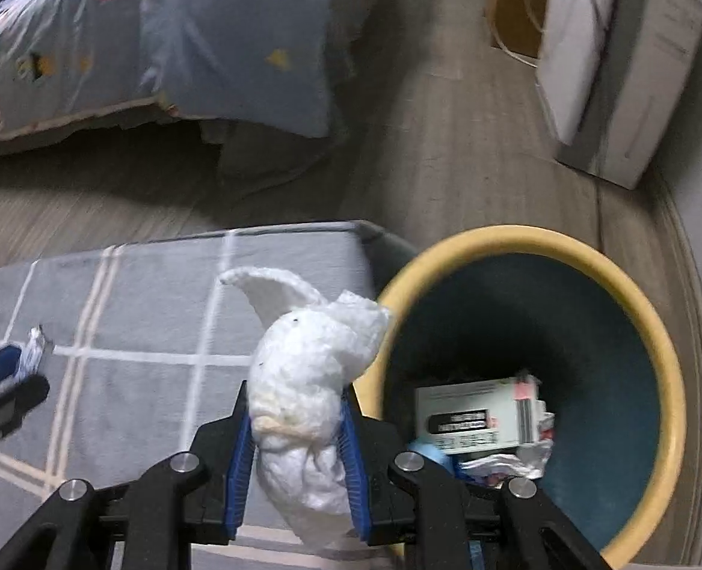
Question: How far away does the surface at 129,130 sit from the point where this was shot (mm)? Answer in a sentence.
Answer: The range from the camera to the surface at 129,130 is 822 millimeters.

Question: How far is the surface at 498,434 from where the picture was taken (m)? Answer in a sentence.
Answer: Looking through the camera, the surface at 498,434 is about 0.320 meters away.

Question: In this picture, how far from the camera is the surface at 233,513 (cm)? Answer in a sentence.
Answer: The surface at 233,513 sits 6.1 centimeters from the camera.

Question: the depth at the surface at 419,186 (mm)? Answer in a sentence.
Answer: The camera is separated from the surface at 419,186 by 653 millimeters.

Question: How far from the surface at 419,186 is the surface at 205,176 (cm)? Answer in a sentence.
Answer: A string stretched from the surface at 205,176 to the surface at 419,186 would measure 42.2 centimeters.

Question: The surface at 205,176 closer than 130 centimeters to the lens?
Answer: yes

